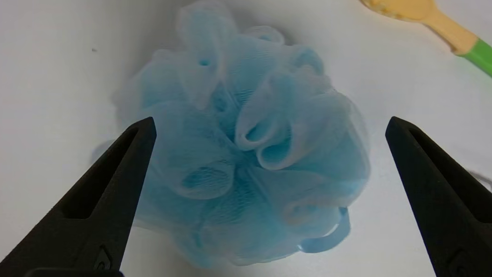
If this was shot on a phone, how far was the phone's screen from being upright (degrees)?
81°
